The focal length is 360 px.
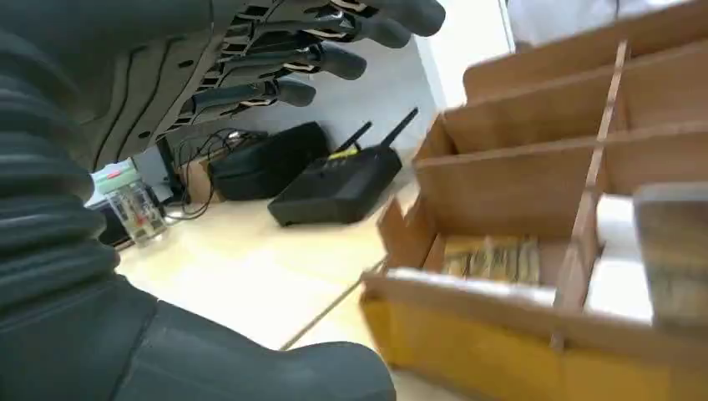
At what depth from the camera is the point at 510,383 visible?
5.78 inches

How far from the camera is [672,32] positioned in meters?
0.18

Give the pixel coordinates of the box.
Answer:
(535, 235)

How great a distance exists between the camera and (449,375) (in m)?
0.17

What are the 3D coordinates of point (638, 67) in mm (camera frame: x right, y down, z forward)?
(137, -65, 172)

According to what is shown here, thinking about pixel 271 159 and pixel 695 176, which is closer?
pixel 695 176

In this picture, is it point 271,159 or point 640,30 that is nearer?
point 640,30

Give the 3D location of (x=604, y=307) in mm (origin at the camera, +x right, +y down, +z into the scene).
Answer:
(89, 37, 127)

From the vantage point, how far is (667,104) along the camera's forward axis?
173 millimetres

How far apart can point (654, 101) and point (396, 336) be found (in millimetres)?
173

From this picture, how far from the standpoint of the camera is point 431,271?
22.1 cm

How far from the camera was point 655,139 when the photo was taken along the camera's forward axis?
143 millimetres

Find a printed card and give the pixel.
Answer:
(493, 258)

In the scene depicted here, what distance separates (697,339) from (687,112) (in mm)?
128

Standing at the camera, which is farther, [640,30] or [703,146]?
[640,30]

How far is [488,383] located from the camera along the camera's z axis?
0.16 m

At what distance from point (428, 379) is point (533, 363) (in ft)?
0.23

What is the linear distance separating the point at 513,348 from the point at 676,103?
0.466 ft

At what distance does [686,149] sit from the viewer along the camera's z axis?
0.14 metres
